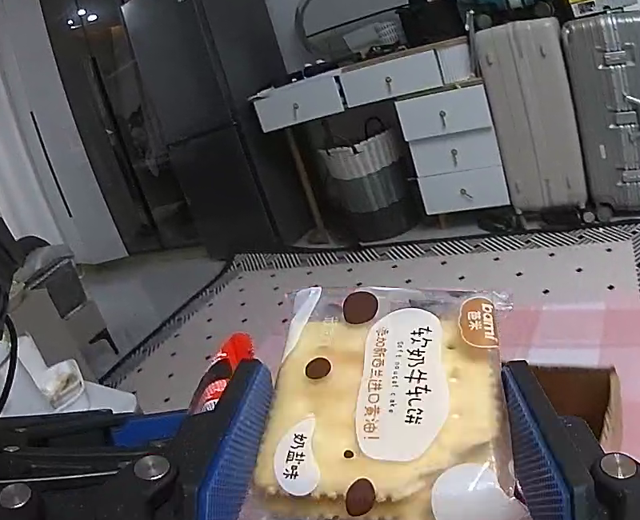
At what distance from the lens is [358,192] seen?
8.409 ft

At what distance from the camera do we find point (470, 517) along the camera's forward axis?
8.9 centimetres

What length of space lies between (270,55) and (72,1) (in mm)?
1922

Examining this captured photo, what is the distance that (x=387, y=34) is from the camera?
252.9 cm

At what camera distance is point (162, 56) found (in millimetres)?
2842

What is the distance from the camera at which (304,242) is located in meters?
3.076

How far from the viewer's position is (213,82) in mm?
2728

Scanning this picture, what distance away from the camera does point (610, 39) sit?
5.148ft

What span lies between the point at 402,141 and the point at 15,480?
259.3cm

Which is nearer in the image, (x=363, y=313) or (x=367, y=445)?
(x=367, y=445)

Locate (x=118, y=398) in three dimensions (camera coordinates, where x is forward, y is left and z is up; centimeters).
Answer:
(110.1, 49.9, -33.5)

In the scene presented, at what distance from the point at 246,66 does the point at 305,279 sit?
136.8cm

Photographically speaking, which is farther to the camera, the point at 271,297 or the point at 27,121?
the point at 27,121

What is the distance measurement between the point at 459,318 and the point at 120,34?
3753 mm

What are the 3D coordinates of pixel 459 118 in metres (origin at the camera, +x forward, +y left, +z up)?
(2.147, -0.637, 0.661)

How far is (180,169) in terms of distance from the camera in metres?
3.217

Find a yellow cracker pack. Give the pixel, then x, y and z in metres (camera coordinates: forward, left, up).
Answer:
(387,409), at (0.112, -0.015, -0.035)

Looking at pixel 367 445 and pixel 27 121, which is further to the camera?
pixel 27 121
